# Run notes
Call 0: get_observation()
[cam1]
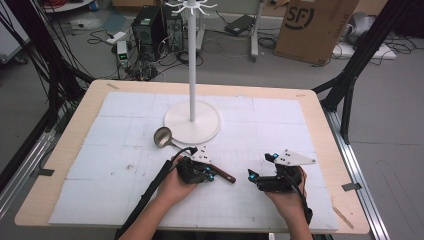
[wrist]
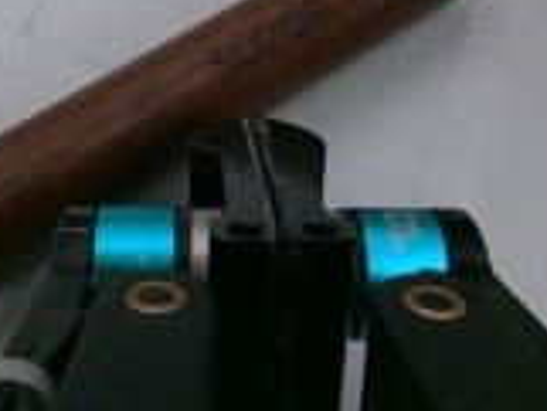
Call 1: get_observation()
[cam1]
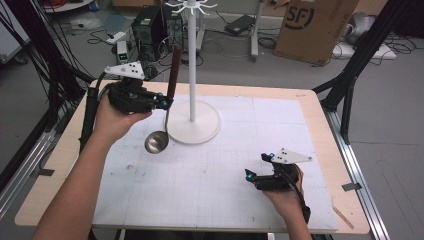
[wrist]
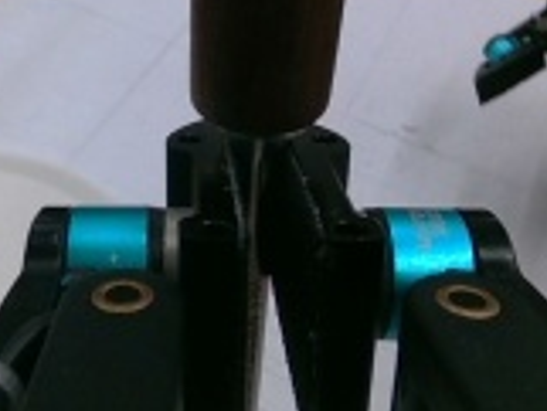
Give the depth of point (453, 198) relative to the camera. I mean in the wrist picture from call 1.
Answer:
~17.3 inches.
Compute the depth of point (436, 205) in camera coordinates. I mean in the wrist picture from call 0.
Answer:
~4.9 inches.
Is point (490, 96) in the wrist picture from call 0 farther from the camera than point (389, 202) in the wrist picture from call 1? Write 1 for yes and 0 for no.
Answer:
0
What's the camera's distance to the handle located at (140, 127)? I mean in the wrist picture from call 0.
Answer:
~4.0 inches.
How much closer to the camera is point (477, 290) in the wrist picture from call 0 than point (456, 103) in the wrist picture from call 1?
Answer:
16.4 inches.
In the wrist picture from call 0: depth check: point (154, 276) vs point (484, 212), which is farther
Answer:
Point (484, 212).
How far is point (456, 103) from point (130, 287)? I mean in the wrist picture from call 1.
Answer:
~17.7 inches.
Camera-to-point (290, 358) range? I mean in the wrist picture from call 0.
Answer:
~3.0 inches.
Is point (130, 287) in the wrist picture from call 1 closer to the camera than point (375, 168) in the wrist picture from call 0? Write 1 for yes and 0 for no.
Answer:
1
